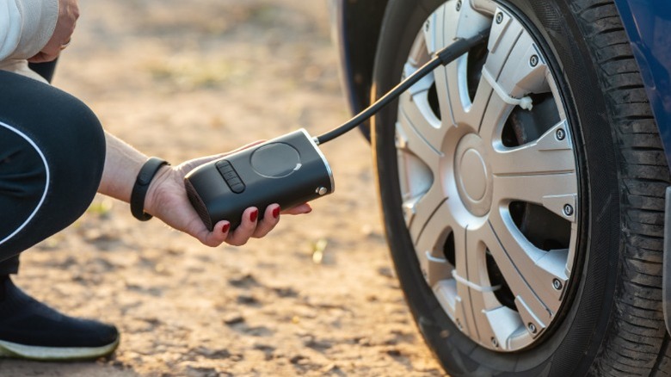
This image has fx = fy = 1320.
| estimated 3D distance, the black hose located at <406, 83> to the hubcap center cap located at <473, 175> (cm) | 12.1 |
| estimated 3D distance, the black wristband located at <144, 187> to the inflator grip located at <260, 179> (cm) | 14.4 |
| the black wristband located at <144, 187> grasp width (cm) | 1.4 |
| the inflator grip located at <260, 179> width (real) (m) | 0.069 |
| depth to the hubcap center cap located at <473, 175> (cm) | 135.6 |
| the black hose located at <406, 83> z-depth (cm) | 138.6 |
